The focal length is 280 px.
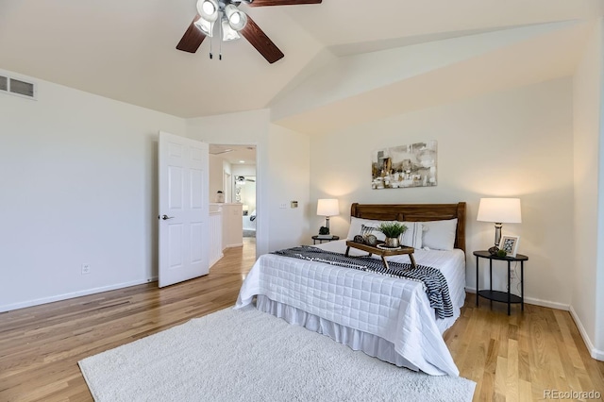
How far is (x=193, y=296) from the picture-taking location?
3342mm

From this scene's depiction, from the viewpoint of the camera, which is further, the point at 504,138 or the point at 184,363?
the point at 504,138

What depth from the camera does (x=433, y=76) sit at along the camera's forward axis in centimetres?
288

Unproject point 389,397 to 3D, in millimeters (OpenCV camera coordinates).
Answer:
(503, 1135, 1591)

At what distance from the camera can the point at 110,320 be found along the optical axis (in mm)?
2672

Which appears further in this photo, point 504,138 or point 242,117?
point 242,117

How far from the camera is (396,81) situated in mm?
2980

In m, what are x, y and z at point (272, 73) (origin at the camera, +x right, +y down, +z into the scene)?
(-0.38, -1.64, 3.53)

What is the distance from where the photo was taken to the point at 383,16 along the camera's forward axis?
95.9 inches

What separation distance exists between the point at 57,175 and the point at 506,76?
507cm

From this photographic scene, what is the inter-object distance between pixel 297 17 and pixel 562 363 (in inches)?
138

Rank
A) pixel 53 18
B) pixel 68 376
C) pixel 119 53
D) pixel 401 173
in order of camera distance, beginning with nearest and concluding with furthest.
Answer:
pixel 68 376 → pixel 53 18 → pixel 119 53 → pixel 401 173

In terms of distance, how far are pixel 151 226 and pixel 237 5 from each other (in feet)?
10.5

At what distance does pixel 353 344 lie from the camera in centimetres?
213

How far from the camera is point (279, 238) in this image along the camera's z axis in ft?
15.0

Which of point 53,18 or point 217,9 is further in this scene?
point 53,18

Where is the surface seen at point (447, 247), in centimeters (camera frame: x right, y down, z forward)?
(171, 55, 323)

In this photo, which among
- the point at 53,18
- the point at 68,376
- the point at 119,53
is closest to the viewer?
the point at 68,376

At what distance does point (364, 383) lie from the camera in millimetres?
1724

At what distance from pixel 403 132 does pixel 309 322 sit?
294cm

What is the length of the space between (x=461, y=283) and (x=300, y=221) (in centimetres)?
272

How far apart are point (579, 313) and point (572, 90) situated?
2201 millimetres

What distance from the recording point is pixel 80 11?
2367 millimetres
